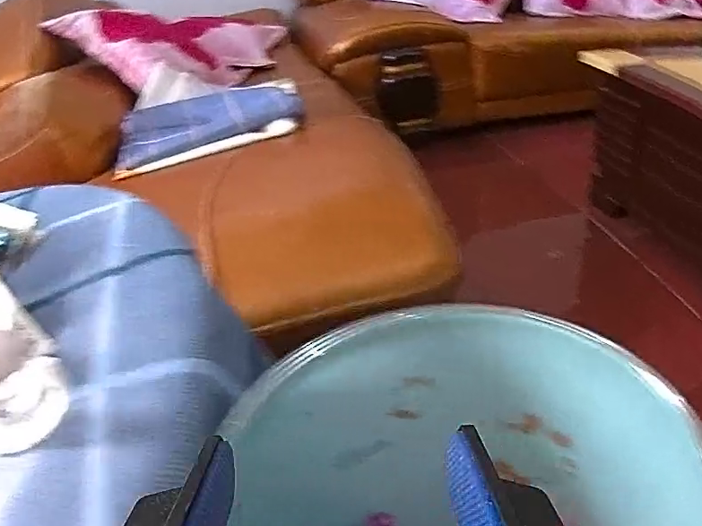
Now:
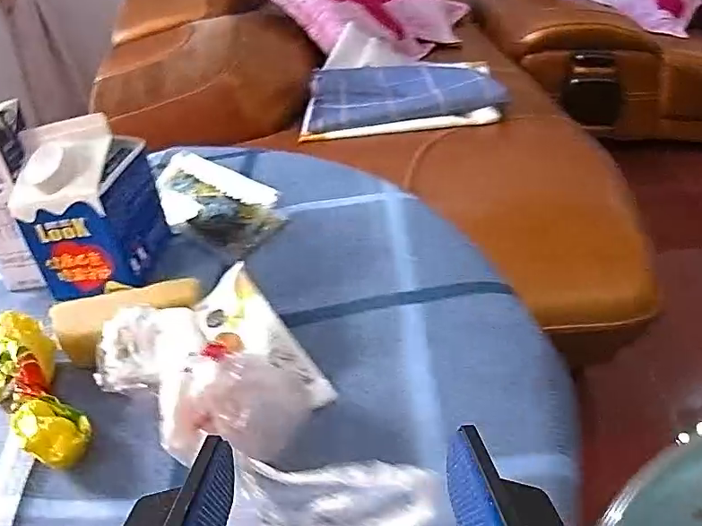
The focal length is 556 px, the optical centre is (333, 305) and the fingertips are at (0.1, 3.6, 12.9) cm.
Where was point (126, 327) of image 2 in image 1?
out of view
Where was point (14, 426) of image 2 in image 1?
out of view
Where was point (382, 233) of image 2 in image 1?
[105, 231]
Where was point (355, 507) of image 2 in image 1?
[41, 415]
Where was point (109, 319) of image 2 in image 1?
out of view
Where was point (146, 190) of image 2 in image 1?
out of view
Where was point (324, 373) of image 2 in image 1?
[48, 335]
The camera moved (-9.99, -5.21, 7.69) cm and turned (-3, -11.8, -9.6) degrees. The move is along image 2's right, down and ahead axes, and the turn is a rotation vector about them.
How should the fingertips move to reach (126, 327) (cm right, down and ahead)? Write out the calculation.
Match in image 1: out of view, so can't triangulate
Estimated depth: about 23.9 cm
Right of the camera: about -9.4 cm
Down from the camera: about 1.0 cm
From the fingertips = (right, down, depth) - fingertips = (-9.4, 1.0, 23.9) - (0.1, 3.6, 12.9) = (-9.5, -2.6, 11.0) cm
Between the fingers? no
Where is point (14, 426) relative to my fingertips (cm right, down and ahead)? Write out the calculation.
Match in image 1: out of view, so can't triangulate
Estimated depth: about 22.6 cm
Right of the camera: about -15.0 cm
Down from the camera: about 5.7 cm
From the fingertips = (right, down, depth) - fingertips = (-15.0, 5.7, 22.6) - (0.1, 3.6, 12.9) = (-15.1, 2.1, 9.7) cm
Between the fingers? no
